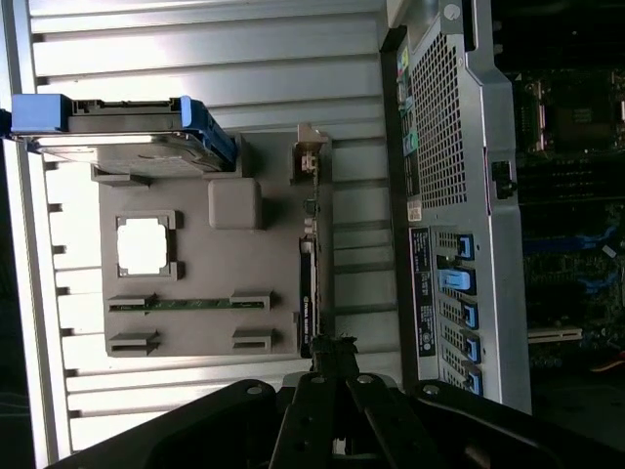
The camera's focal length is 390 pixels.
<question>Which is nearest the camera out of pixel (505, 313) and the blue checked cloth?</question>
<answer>not in this picture</answer>
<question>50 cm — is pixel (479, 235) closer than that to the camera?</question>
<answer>yep</answer>
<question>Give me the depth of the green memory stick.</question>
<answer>about 34.2 cm</answer>
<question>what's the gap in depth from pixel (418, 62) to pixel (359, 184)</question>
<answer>about 7.6 cm</answer>
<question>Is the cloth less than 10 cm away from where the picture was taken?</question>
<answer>no cloth in view</answer>
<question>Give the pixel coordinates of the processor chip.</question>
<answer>(143, 243)</answer>
